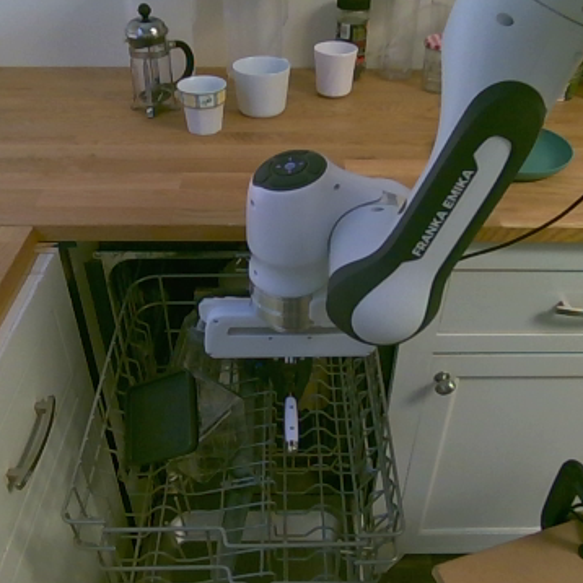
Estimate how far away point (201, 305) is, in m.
0.728
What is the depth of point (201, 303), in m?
0.726
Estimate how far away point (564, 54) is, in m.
0.469
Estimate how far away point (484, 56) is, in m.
0.472
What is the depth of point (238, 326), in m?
0.733
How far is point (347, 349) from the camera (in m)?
0.750
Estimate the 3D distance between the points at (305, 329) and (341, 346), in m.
0.048
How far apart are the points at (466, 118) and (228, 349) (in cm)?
38.9
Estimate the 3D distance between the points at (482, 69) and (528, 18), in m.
0.043
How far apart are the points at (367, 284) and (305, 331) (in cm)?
20.0
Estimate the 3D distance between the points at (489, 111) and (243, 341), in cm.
38.4
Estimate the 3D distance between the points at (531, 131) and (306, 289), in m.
0.267
